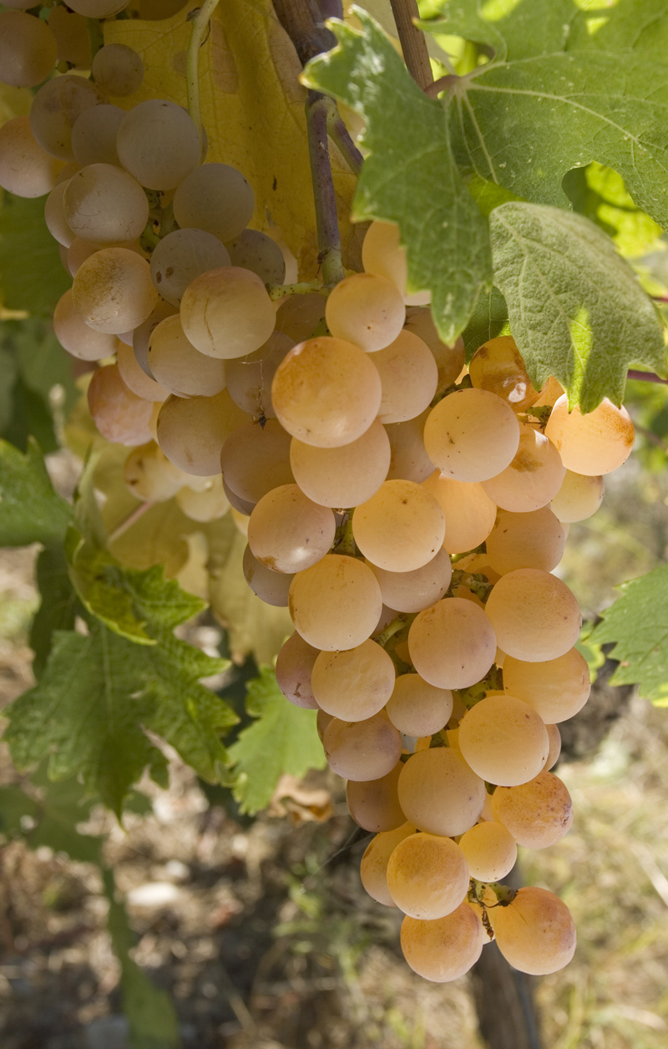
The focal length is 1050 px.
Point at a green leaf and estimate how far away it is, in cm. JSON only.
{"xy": [410, 171], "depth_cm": 17.5}
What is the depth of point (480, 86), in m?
0.205
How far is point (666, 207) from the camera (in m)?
0.216
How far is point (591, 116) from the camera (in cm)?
20.9
